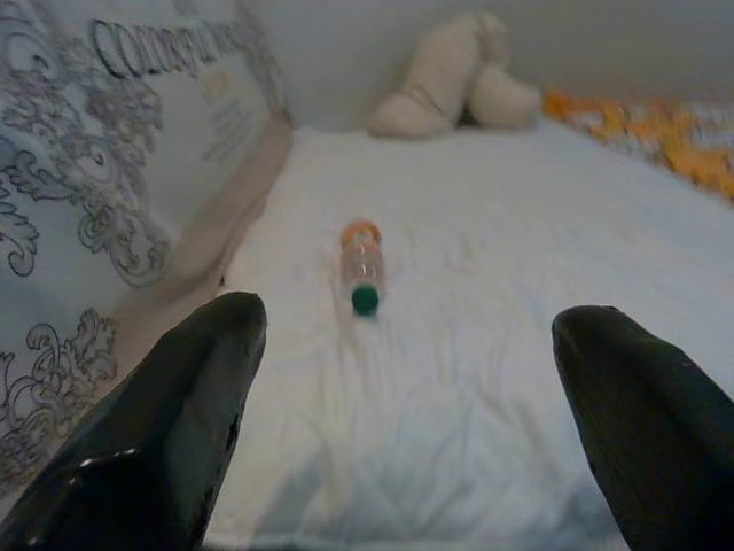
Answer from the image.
Question: Which is the far one, the surface at (481,25) or the bottle at (362,264)?
Answer: surface at (481,25)

Question: Estimate depth: the surface at (145,325). In meters, please.
Answer: 0.461

Question: Estimate the camera's range to the surface at (523,522). In meters, please.
Answer: 0.358

